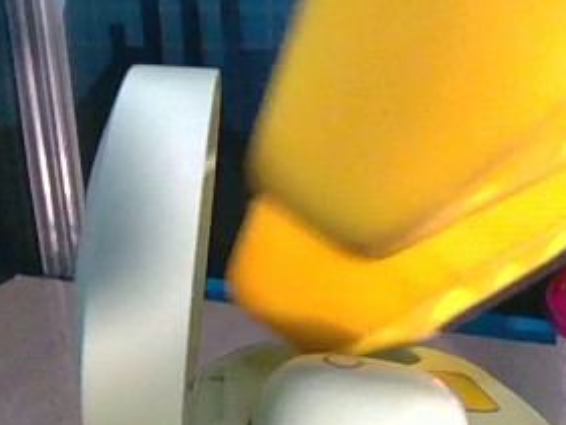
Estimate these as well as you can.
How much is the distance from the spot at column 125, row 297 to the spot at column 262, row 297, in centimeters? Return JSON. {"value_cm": 3.0}
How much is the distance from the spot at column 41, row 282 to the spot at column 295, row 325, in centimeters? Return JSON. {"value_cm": 78.1}
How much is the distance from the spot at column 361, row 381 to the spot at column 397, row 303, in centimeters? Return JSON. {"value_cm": 1.9}
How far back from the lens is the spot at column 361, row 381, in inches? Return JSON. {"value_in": 3.0}
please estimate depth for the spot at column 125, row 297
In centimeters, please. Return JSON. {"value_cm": 6.4}
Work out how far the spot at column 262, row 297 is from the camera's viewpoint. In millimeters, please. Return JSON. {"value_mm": 92}
